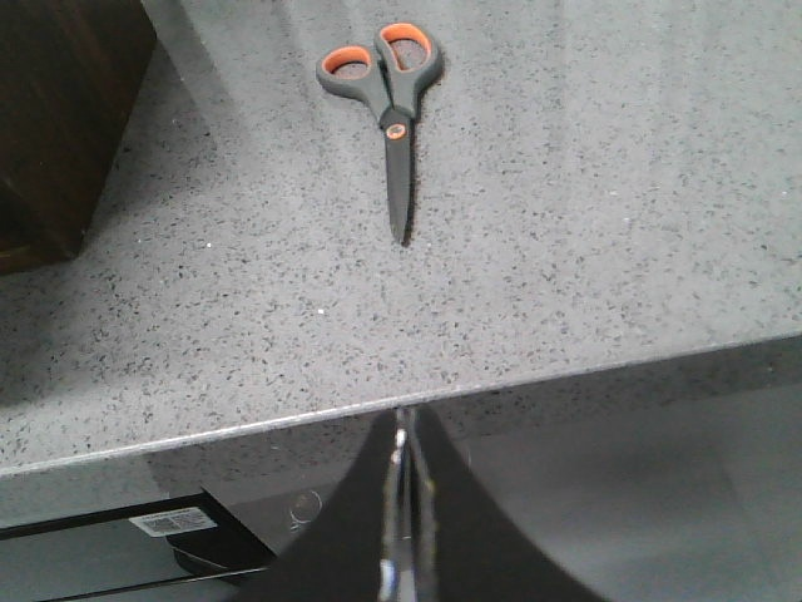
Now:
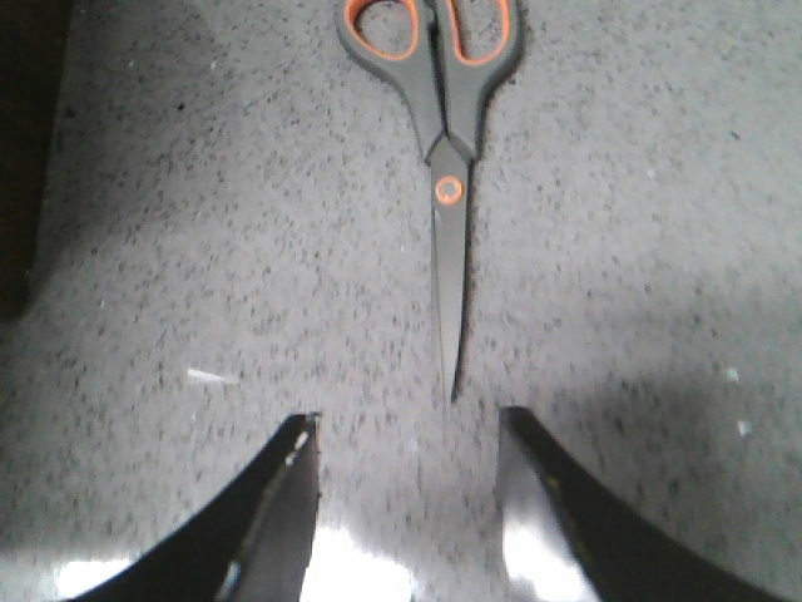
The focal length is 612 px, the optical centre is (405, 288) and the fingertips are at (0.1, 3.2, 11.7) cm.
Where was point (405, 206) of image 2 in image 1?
[367, 153]
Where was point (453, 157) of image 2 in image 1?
[398, 116]
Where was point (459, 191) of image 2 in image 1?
[403, 130]
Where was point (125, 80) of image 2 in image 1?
[169, 128]
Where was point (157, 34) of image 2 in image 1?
[193, 104]
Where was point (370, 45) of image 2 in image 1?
[339, 76]
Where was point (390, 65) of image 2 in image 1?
[353, 82]
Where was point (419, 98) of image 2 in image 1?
[373, 92]
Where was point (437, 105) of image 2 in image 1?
[386, 94]
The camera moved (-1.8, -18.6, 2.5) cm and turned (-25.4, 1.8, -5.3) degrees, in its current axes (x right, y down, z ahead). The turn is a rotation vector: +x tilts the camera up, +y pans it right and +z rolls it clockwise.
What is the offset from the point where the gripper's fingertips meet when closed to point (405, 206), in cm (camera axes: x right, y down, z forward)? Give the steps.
Match in image 1: (367, 153)
Lens distortion: small
Without the rotation = (367, 153) rotated by (25.4, -1.8, 5.3) degrees = (366, -193)
Parallax in y = -193 − 206 = -399 px
Pixels from centre = -193 − 288 = -481 px
Depth = (focal length × move down − pixels from centre × move ahead) ÷ parallax = (612 × (-18.6) − (-481) × 2.5) ÷ (-399) = (-11383.2 − (-1202.5)) ÷ (-399) = -10180.7 ÷ (-399) = 25.5 cm
Right of the camera = (x − centre x) × depth ÷ focal length = (405 − 405) × 25.5 ÷ 612 = 0.0 cm
Down from the camera = (y − centre y) × depth ÷ focal length = (206 − 288) × 25.5 ÷ 612 = -3.4 cm
Offset = (right, down, depth) − fingertips = (0.0, -3.4, 25.5) − (0.1, 3.2, 11.7) = (-0.1, -6.6, 13.8) cm
If I closed now, would that point be between the fingertips? no
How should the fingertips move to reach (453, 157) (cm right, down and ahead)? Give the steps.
Match in image 1: (398, 116)
Lens distortion: small
Without the rotation = (398, 116) rotated by (25.4, -1.8, 5.3) degrees = (409, -247)
Parallax in y = -247 − 157 = -404 px
Pixels from centre = -247 − 288 = -535 px
Depth = (focal length × move down − pixels from centre × move ahead) ÷ parallax = (612 × (-18.6) − (-535) × 2.5) ÷ (-404) = (-11383.2 − (-1337.5)) ÷ (-404) = -10045.7 ÷ (-404) = 24.9 cm
Right of the camera = (x − centre x) × depth ÷ focal length = (453 − 405) × 24.9 ÷ 612 = 2.0 cm
Down from the camera = (y − centre y) × depth ÷ focal length = (157 − 288) × 24.9 ÷ 612 = -5.3 cm
Offset = (right, down, depth) − fingertips = (2.0, -5.3, 24.9) − (0.1, 3.2, 11.7) = (1.9, -8.5, 13.2) cm
If I closed now, would that point be between the fingertips? no
